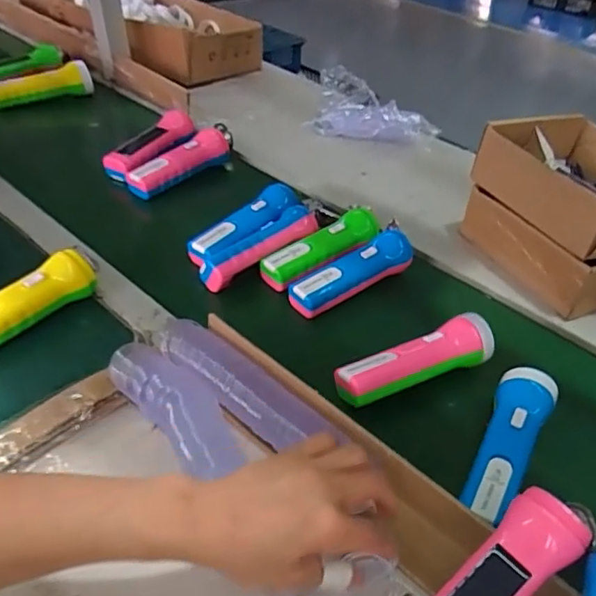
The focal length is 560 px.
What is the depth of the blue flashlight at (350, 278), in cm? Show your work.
Opposite edges: (295, 309), (409, 240)
Physical size ≈ 15.4 cm
Apparent size = √((409 - 295)² + (309 - 240)²) = 133 px
Depth = focal length × physical size / apparent size = 560 × 15.4 / 133 = 64.8 cm
